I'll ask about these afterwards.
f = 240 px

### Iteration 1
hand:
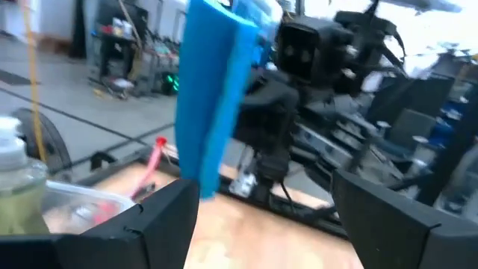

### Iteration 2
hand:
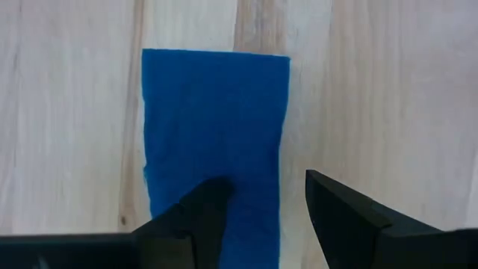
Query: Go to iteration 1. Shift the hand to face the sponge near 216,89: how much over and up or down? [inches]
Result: left by 0.8 inches; up by 1.5 inches
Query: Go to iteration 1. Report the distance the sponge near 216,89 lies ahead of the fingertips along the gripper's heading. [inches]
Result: about 0.6 inches
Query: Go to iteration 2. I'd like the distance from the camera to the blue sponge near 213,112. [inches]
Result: about 4.3 inches
